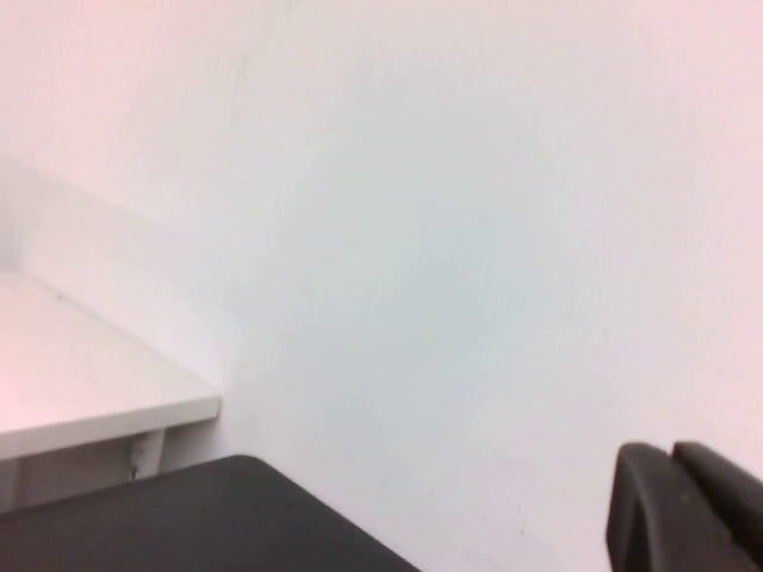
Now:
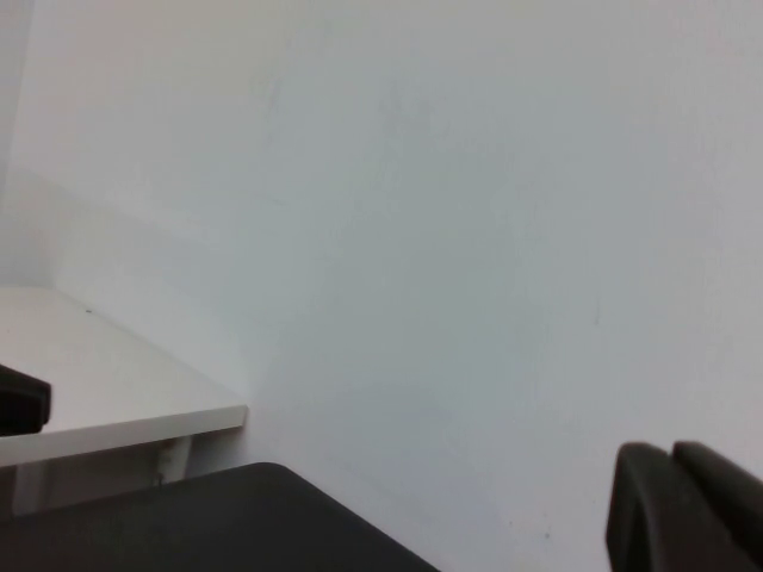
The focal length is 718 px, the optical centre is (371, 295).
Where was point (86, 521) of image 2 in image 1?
[52, 522]
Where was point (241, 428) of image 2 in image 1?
[216, 419]
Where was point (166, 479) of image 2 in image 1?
[140, 473]
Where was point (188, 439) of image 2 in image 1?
[162, 430]
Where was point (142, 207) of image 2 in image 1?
[111, 191]
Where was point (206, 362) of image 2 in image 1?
[179, 352]
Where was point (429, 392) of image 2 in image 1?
[404, 386]
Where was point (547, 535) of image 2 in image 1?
[522, 532]
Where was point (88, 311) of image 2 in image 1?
[59, 297]
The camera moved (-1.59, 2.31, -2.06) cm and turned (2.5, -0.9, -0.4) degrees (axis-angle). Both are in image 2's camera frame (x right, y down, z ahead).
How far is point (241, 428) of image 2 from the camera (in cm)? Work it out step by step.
Same point in image 1: (216, 419)
Lens distortion: small
Corrected for the turn = (216, 419) rotated by (-2.5, 0.9, 0.4) degrees = (226, 450)
Shift in y = 450 - 428 = 22 px
Pixels from centre = 450 - 295 = 155 px
Depth = (focal length × move down - pixels from centre × move ahead) / shift = (718 × 2.31 - 155 × (-2.06)) / 22 = (1658.58 - (-319.3)) / 22 = 1977.88 / 22 = 89.9 cm
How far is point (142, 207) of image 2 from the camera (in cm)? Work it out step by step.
Same point in image 1: (111, 191)
Lens distortion: small
Corrected for the turn = (111, 191) rotated by (-2.5, 0.9, 0.4) degrees = (126, 222)
Shift in x = 126 - 142 = -16 px
Pixels from centre = 126 - 371 = -245 px
Depth = (focal length × move right - pixels from centre × move ahead) / shift = (718 × (-1.59) - (-245) × (-2.06)) / (-16) = (-1141.62 - 504.7) / (-16) = -1646.32 / (-16) = 102.9 cm
